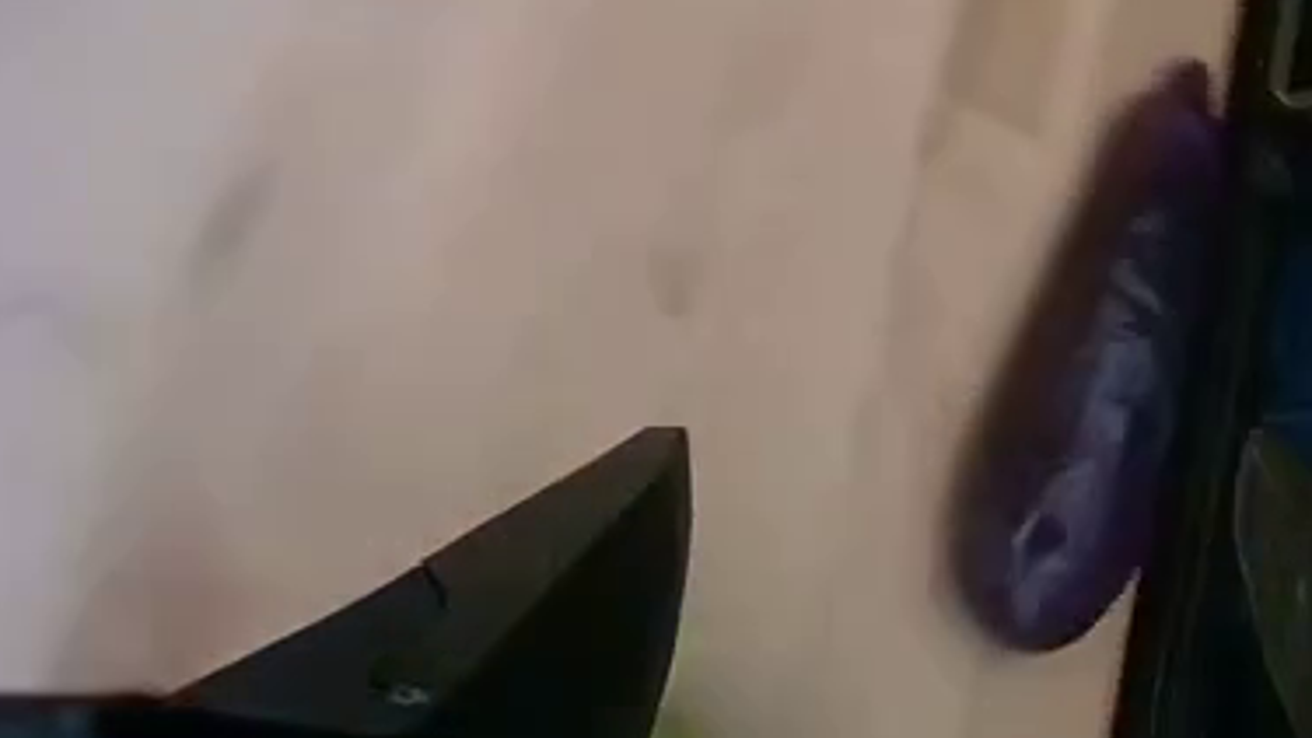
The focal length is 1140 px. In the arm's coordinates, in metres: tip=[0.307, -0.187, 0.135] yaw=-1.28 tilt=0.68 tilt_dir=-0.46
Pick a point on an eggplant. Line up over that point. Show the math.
Eggplant: at (1082, 375)
Spot straight below the gripper: (544, 457)
Gap right in the picture ≈ 0.129 m
Gap up in the picture ≈ 0.018 m
Picture right, in the arm's axes = (cos(yaw), sin(yaw)) = (cos(-1.28), sin(-1.28)) = (0.287, -0.958)
Picture up, in the arm's axes = (-sin(yaw), cos(yaw)) = (0.958, 0.287)
Move = gap right * picture right + gap up * picture up = 0.129 * (0.287, -0.958) + 0.018 * (0.958, 0.287) = (0.054, -0.118) m
New position = tip + move = (0.307, -0.187) + (0.054, -0.118) = (0.361, -0.305) m
Distance to move = sqrt(0.054^2 + (-0.118)^2) = 0.130 m
Lined up before moving (within 0.02 m)? 0.130 >= 0.02, so no
